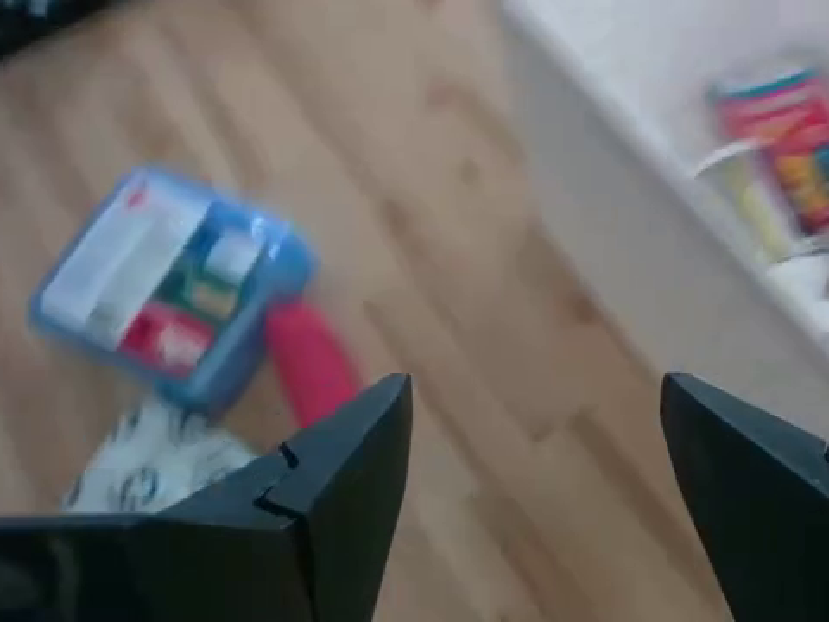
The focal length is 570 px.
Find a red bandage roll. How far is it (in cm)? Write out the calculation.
Position in the image: (318, 379)
Edges: (278, 372), (339, 342)
Size in the image = √((339 − 278)² + (372 − 342)²) = 68 px
True size ≈ 4.4 cm
Depth = focal length × true size / size in the image = 570 × 4.4 / 68 = 36.9 cm
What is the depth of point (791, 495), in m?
0.07
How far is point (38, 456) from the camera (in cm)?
39.1
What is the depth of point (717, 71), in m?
0.43
